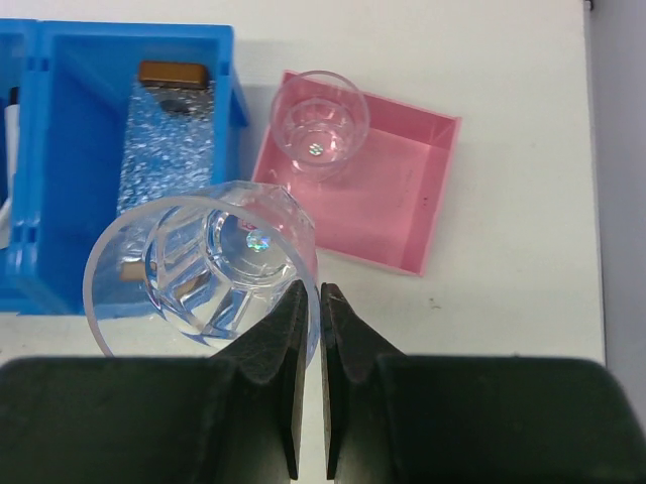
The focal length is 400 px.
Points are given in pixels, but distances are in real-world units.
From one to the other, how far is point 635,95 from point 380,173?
0.918ft

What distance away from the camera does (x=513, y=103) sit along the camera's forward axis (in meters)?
0.44

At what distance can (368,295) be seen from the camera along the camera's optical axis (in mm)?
414

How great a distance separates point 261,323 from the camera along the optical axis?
99mm

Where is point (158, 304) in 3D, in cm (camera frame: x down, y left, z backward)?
(2.6, 6.6, -16.2)

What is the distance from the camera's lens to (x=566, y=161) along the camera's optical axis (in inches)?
17.12

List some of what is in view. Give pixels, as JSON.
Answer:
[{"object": "clear cup", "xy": [192, 262]}]

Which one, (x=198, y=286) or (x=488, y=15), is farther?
(x=488, y=15)

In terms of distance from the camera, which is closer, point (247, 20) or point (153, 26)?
point (153, 26)

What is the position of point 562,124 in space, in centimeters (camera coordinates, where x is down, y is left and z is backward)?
(-13.0, -27.0, -43.8)

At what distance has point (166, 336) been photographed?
0.528ft

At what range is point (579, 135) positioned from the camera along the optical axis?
17.25 inches

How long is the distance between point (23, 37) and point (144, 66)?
8.8 centimetres

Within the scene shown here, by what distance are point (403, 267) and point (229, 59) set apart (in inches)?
9.64

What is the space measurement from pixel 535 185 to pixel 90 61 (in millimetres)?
453

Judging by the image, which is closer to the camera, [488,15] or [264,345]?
[264,345]

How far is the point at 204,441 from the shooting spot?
3.1 cm

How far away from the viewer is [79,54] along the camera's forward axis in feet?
1.08
